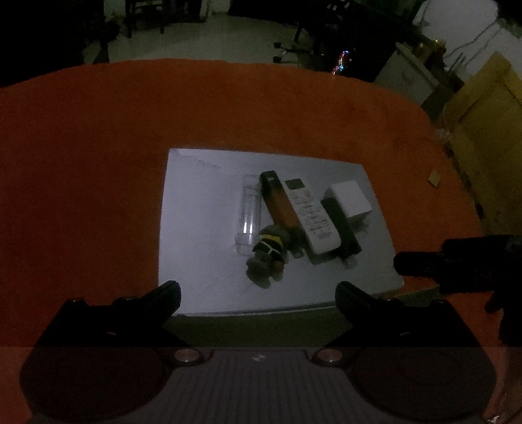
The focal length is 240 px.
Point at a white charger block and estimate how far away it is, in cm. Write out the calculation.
Position in the image: (356, 206)
Endpoints: (336, 183), (366, 215)
Apparent size = √((366 − 336)² + (215 − 183)²) = 44 px
Physical size ≈ 6.7 cm
Depth = focal length × physical size ÷ apparent size = 240 × 6.7 ÷ 44 = 36.5 cm
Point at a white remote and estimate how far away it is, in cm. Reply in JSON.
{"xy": [323, 237], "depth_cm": 31.3}
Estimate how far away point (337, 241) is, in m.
0.315
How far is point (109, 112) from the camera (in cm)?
40.4
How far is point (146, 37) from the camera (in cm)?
152.5
